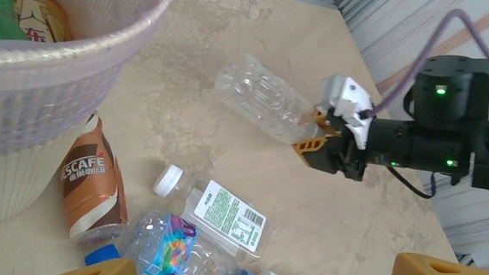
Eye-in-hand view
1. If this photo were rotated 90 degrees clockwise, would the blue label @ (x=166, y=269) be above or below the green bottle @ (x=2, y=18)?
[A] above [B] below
B
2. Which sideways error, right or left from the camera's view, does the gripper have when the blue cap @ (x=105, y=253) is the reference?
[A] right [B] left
A
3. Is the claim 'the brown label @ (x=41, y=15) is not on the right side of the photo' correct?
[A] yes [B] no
A
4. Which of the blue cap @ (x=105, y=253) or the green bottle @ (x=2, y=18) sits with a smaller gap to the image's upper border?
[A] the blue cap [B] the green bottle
B
